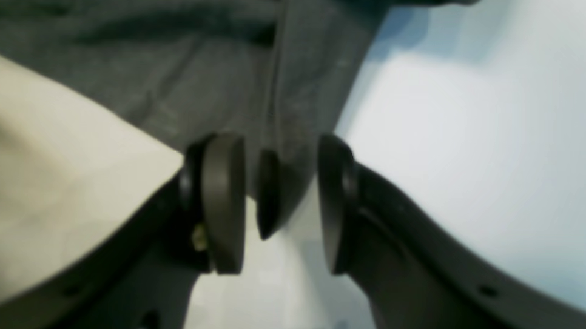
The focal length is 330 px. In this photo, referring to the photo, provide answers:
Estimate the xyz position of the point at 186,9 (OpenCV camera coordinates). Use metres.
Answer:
(-0.035, -0.051, 0.110)

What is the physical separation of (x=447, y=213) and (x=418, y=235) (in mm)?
102

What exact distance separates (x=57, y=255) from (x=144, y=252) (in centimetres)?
11.8

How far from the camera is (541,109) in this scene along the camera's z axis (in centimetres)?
14.8

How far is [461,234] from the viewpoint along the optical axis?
0.538ft

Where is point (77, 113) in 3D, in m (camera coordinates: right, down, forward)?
(-0.087, -0.021, 0.130)

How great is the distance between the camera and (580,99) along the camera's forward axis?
14.8 cm

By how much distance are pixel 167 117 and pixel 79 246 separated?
82 millimetres

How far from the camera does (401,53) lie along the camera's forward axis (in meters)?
0.135

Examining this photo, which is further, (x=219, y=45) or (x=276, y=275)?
(x=276, y=275)

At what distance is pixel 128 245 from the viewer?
0.219 ft

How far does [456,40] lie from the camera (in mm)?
135

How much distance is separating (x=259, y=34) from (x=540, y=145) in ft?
0.434

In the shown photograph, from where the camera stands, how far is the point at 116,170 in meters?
0.139

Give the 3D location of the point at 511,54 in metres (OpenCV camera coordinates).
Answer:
(0.087, -0.044, 0.139)

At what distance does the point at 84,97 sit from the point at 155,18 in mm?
43

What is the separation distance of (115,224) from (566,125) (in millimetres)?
205

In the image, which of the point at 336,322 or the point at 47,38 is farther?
the point at 336,322

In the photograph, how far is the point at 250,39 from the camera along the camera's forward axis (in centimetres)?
11.7

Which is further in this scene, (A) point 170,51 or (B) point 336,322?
(B) point 336,322

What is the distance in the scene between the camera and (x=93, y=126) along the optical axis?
0.132 meters
